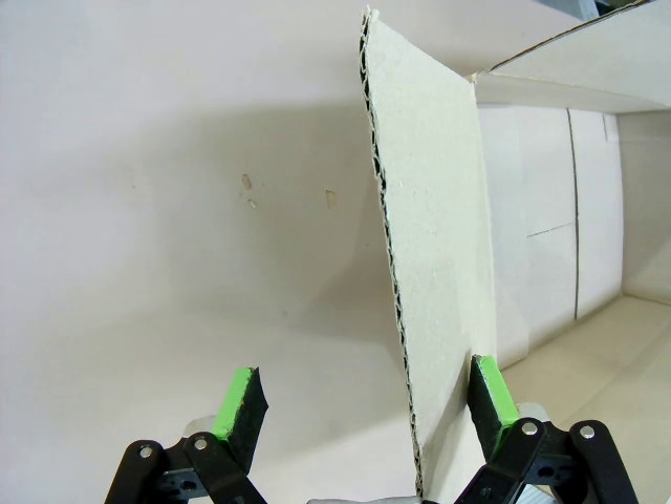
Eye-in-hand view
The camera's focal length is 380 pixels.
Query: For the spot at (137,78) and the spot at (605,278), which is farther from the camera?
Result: The spot at (605,278) is the farther one.
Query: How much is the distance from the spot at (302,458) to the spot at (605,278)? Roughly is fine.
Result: Just about 41 cm.
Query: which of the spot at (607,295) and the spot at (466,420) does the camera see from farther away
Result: The spot at (607,295), I'd say.
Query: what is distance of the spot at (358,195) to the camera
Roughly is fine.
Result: It's 26 cm away.
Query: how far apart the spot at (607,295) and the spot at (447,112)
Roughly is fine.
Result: approx 43 cm
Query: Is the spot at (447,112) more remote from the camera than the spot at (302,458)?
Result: no
